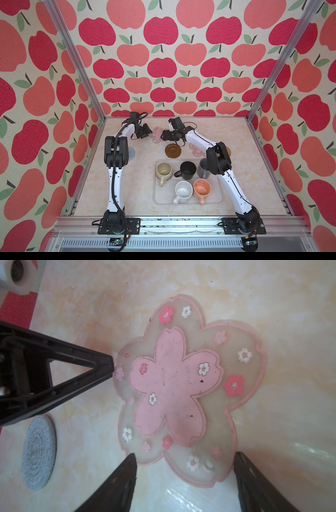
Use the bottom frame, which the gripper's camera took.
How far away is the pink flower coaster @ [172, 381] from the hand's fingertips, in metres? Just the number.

0.062

